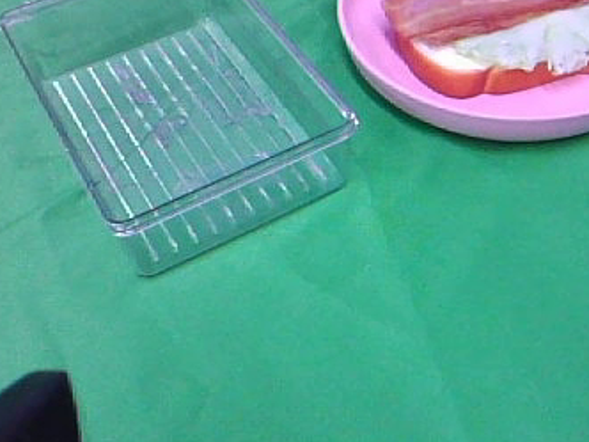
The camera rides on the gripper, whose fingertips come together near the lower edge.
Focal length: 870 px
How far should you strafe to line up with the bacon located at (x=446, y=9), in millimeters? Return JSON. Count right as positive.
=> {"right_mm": 61}
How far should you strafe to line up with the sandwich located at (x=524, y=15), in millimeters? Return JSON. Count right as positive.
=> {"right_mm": 107}
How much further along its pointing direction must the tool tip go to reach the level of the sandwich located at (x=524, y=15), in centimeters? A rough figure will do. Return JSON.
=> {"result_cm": 42}
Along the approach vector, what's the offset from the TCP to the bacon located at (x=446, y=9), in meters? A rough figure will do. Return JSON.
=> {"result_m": 0.42}
